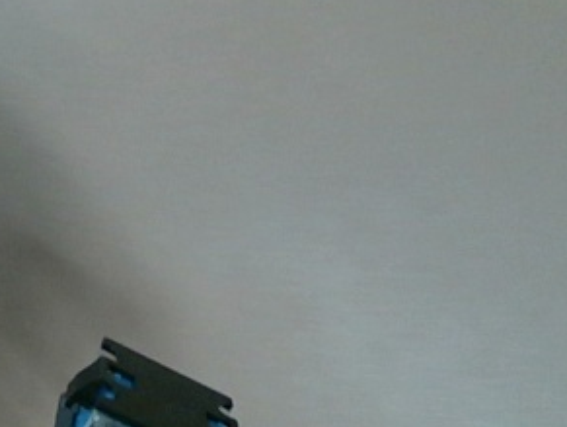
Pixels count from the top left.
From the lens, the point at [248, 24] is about 10.0 inches away.
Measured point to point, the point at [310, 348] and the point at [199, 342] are 1.5 inches apart.
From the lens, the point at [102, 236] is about 9.7 inches away.
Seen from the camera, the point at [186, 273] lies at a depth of 9.9 inches.
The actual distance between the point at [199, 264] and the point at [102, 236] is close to 1.3 inches.
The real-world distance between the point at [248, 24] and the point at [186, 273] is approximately 3.4 inches.
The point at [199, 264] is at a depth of 9.9 inches.
